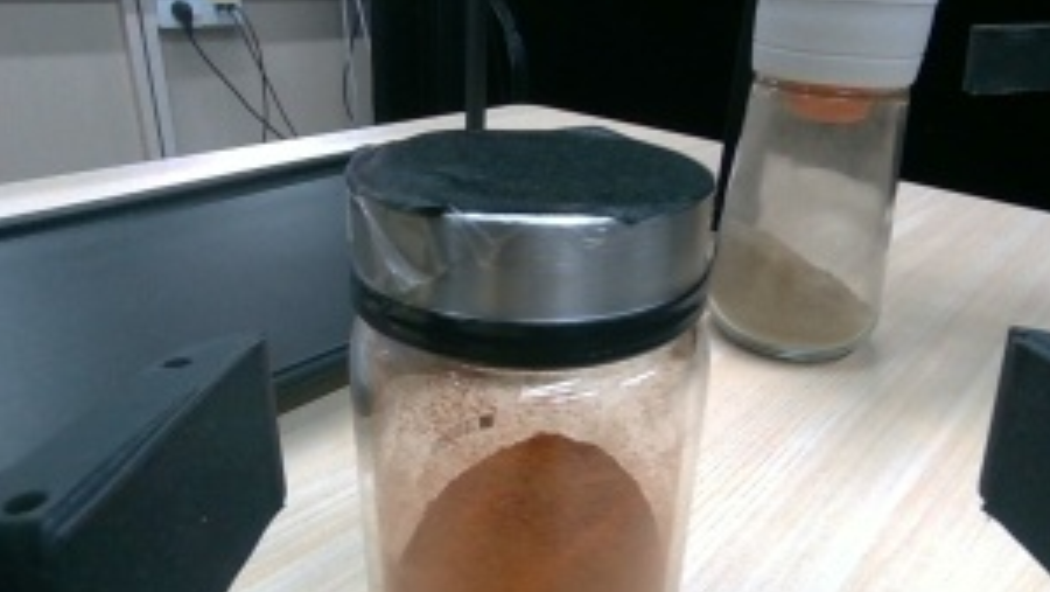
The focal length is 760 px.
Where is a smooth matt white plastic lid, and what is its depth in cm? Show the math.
Pixel: (845, 12)
Endpoints: (759, 14), (930, 28)
Size in the image = √((930 − 759)² + (28 − 14)²) = 172 px
True size ≈ 4.7 cm
Depth = focal length × true size / size in the image = 760 × 4.7 / 172 = 20.8 cm
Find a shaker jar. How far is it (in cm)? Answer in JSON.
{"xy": [530, 243], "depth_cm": 8.1}
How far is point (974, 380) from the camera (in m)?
0.25
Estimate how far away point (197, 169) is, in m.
0.45
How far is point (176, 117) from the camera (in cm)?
154.8
